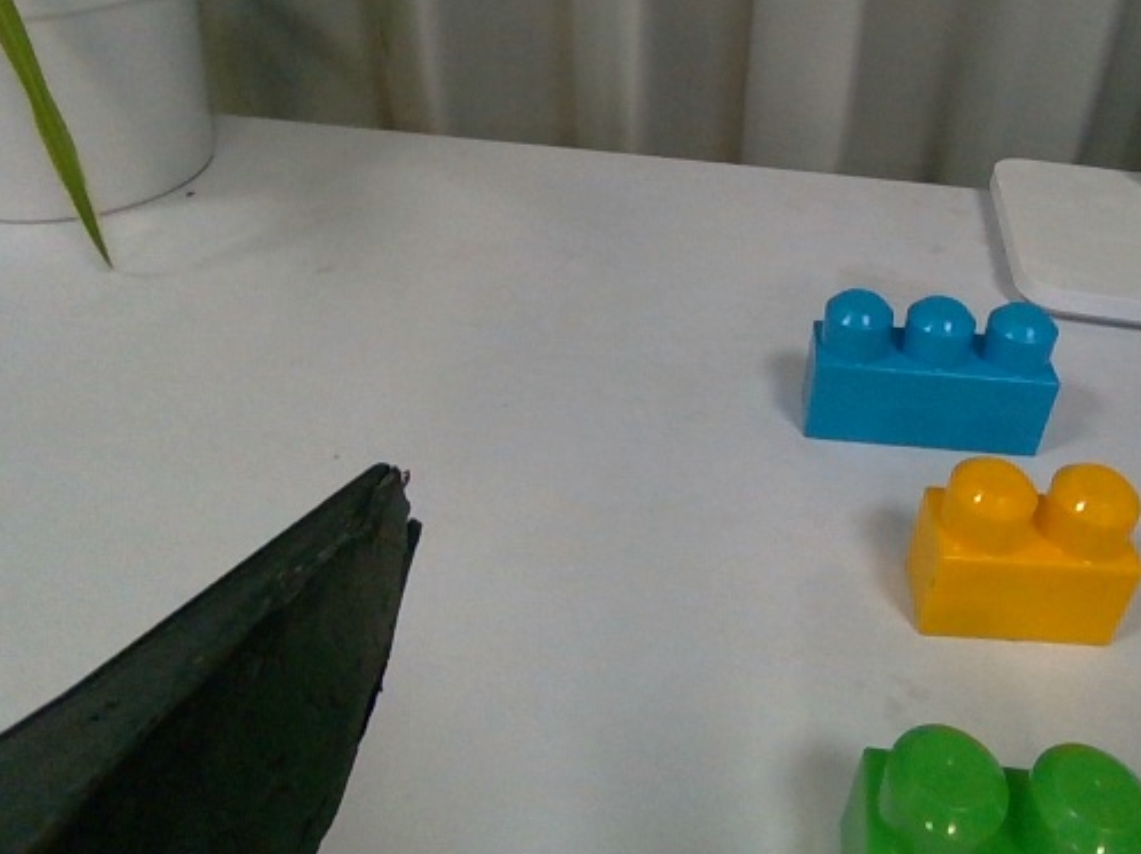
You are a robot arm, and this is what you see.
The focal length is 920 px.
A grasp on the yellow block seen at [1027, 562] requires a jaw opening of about 2.8 inches.
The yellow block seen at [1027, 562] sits 11.2 inches from the camera.
